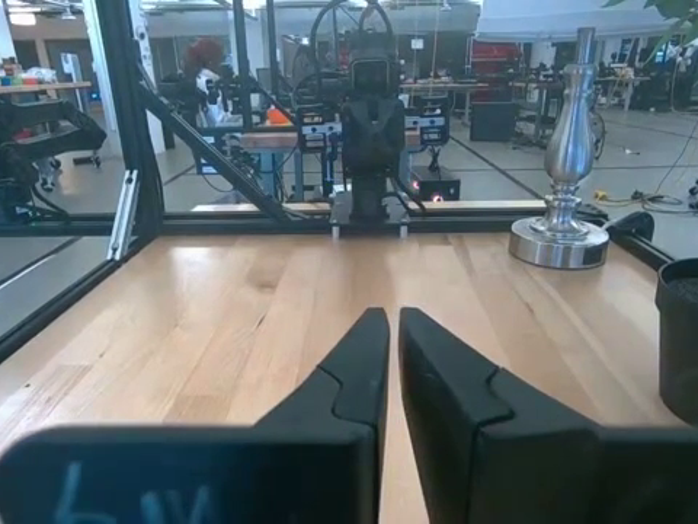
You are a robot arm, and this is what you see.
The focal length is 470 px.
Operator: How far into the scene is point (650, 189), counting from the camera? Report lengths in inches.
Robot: 166.3 in or so.
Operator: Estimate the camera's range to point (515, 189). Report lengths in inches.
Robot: The depth is 125.1 in.
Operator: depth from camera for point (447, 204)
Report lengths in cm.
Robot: 84.5 cm, roughly.
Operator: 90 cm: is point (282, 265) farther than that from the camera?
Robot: no
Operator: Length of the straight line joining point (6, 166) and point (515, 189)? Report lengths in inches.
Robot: Just about 116.9 in.
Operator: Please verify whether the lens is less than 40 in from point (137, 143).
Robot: yes
